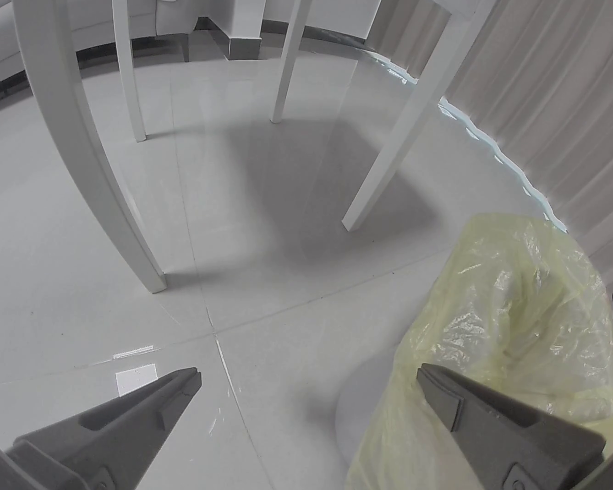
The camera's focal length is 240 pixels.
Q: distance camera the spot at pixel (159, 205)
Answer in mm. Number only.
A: 361
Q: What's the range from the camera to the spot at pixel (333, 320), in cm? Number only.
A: 33.1
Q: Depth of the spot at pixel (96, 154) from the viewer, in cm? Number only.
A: 12.1
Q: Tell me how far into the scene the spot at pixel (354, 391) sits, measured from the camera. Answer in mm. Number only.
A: 280
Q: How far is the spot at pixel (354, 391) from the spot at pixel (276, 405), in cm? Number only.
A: 10.5
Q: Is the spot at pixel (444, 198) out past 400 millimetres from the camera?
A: Yep.
